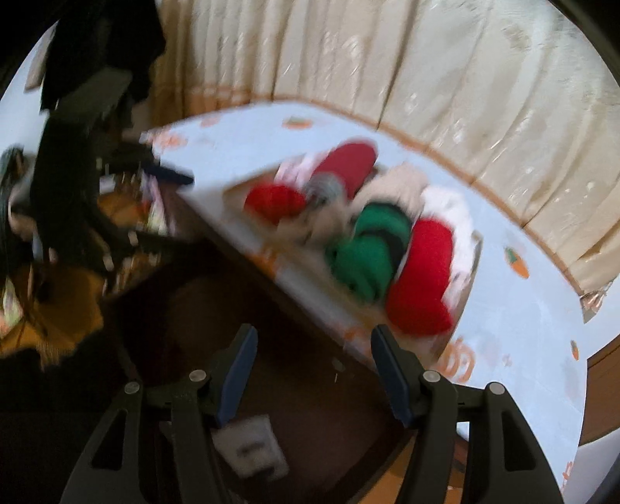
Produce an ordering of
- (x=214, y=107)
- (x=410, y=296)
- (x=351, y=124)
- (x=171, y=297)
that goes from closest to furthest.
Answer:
(x=410, y=296) < (x=171, y=297) < (x=351, y=124) < (x=214, y=107)

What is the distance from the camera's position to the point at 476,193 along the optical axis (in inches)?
19.34

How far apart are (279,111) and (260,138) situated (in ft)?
0.84

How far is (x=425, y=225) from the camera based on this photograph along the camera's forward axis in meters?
0.24

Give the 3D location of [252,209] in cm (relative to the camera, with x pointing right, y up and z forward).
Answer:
(-6.9, 6.6, 26.1)

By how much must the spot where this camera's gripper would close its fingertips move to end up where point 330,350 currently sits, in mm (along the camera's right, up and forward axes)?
(16, -43, 88)

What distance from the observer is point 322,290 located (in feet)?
0.75

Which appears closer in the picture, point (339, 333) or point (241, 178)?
point (339, 333)

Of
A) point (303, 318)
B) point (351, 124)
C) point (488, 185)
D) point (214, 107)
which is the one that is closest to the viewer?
point (303, 318)

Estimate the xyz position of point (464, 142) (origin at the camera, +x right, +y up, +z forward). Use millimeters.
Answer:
(387, 317, 455)

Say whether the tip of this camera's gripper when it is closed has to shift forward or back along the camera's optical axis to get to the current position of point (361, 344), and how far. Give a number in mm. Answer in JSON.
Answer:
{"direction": "forward", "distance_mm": 75}

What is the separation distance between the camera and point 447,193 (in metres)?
0.30

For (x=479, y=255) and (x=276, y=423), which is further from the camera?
(x=479, y=255)

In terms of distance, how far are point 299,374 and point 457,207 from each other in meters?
0.32

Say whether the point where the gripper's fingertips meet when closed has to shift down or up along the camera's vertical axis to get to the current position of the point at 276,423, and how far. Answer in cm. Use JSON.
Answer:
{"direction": "down", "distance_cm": 17.0}

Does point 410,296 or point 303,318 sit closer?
point 410,296

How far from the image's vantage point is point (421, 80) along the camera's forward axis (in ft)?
1.38

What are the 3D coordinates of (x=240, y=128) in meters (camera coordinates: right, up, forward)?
(-0.176, 0.338, 0.492)

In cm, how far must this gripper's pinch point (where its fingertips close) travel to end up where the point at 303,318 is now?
9.7

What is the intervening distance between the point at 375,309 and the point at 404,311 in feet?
0.09

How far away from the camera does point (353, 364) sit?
207 mm

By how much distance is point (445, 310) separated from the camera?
0.18m

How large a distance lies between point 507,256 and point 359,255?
0.36 m

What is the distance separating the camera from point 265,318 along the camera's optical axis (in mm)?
339

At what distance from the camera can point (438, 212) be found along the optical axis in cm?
28.1

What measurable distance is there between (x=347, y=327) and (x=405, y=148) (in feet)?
1.89

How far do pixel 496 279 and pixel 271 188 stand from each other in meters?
0.36
